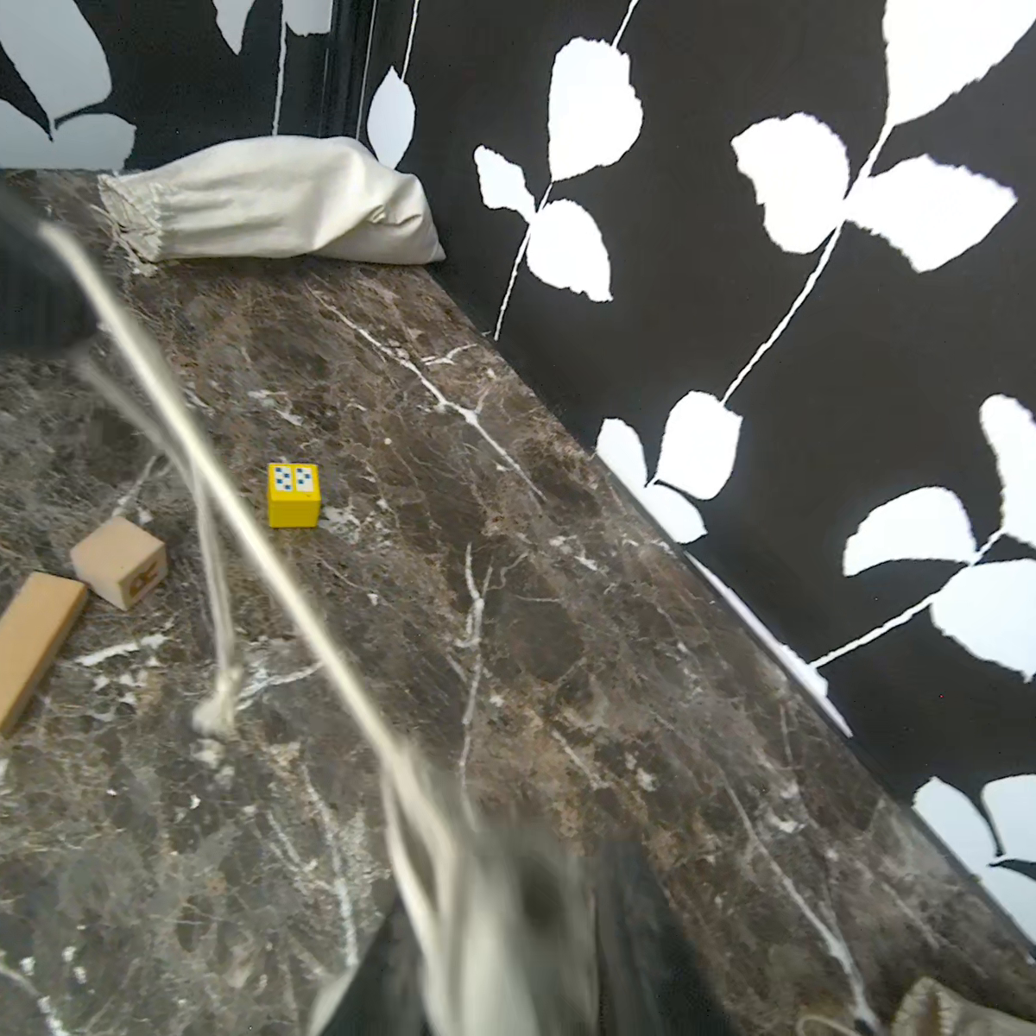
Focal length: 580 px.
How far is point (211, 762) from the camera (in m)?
0.292
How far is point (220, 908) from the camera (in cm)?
26.1
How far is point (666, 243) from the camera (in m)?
0.469
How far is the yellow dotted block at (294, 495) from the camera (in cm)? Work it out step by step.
True size ≈ 3.8 cm
Opposite edges: (294, 464), (294, 527)
Apparent size = 527 − 464 = 63 px
Depth = focal length × true size ÷ apparent size = 580 × 3.8 ÷ 63 = 35.0 cm
